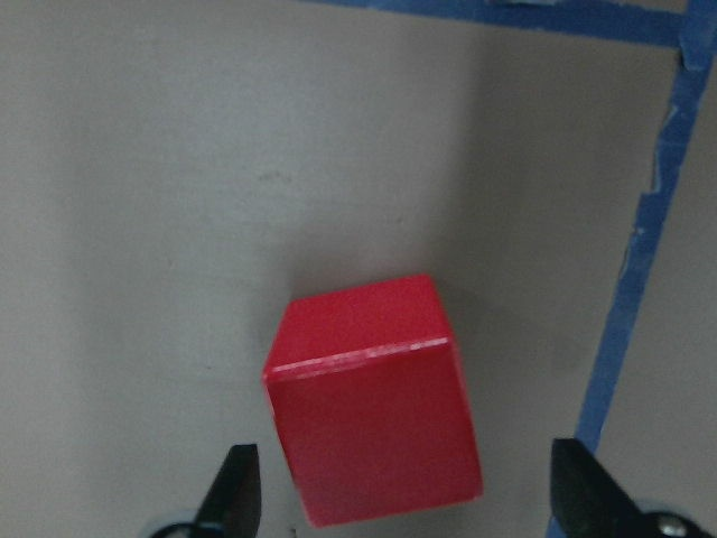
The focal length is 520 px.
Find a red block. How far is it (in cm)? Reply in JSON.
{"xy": [364, 381], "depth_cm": 12.9}
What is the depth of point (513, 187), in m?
0.162
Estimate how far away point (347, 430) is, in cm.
13.2
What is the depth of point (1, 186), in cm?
16.3
